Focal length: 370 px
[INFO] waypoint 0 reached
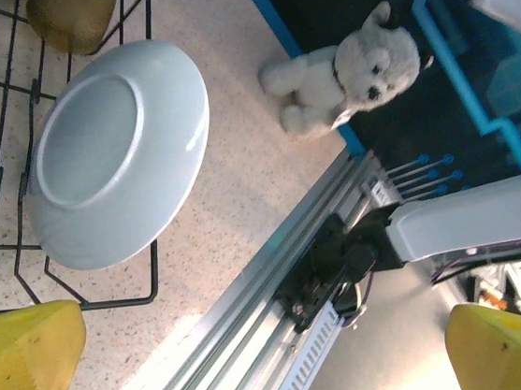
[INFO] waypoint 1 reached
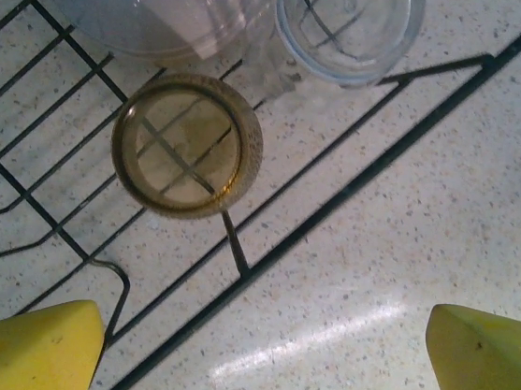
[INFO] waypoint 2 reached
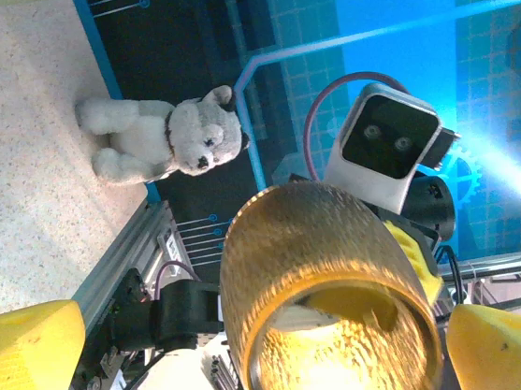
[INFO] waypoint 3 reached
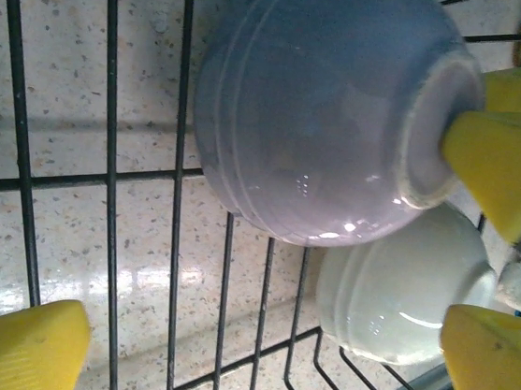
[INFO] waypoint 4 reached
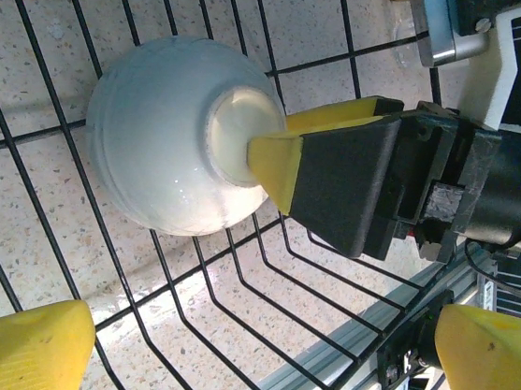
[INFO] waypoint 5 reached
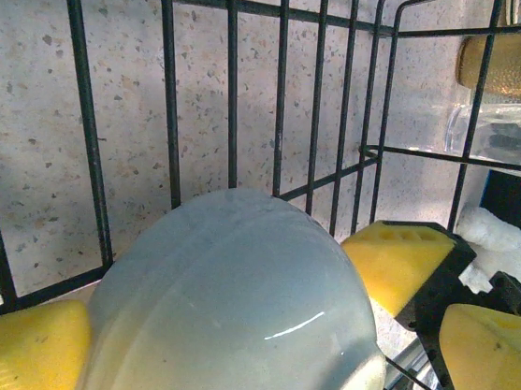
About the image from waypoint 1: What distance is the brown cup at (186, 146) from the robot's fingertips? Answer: I estimate 16 centimeters.
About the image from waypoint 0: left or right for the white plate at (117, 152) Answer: I'd say left.
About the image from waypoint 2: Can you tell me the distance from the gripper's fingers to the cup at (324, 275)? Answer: approx 2 centimeters
